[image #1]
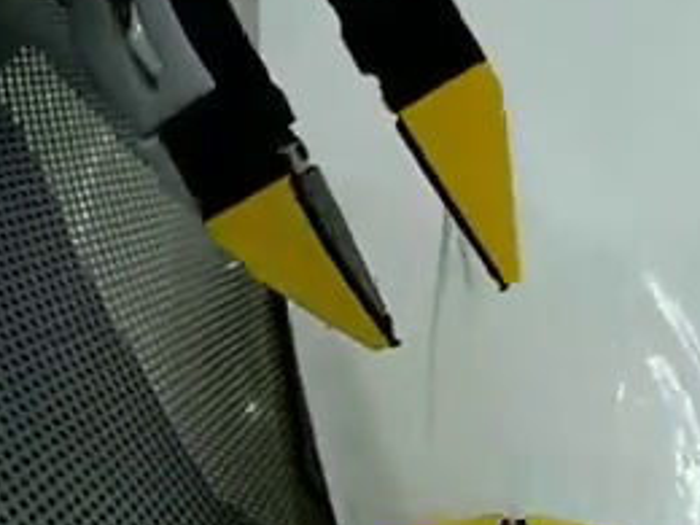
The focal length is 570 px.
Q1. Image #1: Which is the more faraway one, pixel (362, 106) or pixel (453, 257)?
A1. pixel (362, 106)

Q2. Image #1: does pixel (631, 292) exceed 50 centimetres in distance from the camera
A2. no

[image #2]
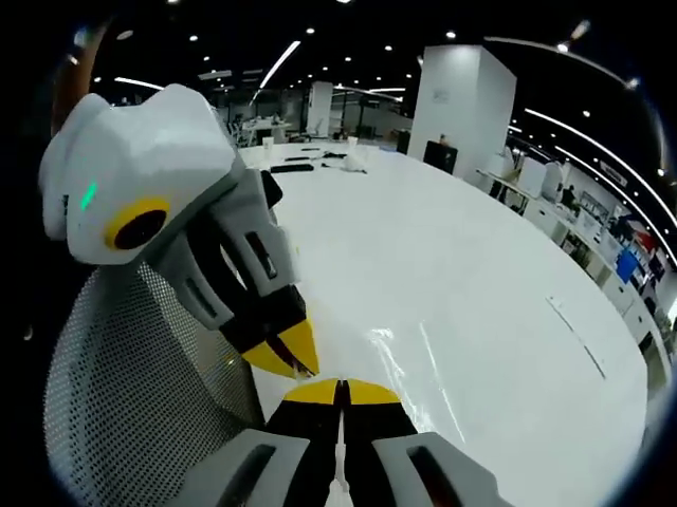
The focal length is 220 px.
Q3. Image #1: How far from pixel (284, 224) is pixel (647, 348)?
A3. 15.4 centimetres

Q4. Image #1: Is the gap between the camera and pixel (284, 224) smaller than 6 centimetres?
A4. no

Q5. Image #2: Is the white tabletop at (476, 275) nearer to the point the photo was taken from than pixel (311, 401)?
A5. no

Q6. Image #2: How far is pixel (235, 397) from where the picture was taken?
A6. 17.6 centimetres

